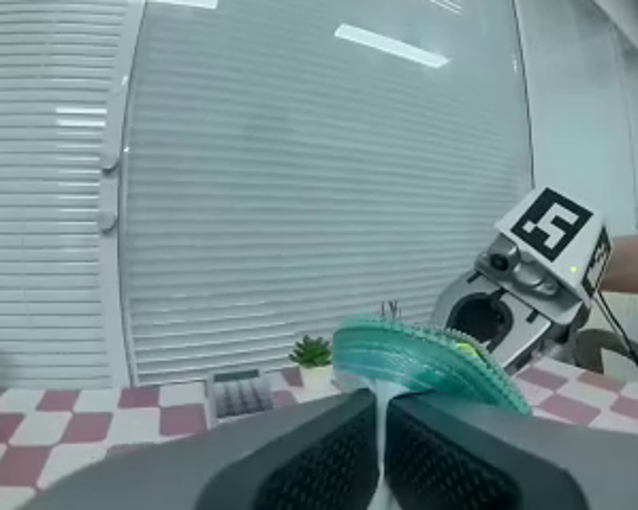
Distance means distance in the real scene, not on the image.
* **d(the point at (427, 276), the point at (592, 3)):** 190 centimetres
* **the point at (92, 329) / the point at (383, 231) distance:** 59 centimetres
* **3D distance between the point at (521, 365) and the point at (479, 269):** 9 centimetres
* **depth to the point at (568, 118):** 95 centimetres
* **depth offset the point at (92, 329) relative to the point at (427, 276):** -25 centimetres
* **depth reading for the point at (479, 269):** 28 centimetres
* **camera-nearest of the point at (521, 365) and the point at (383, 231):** the point at (521, 365)
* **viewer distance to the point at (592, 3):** 106 centimetres
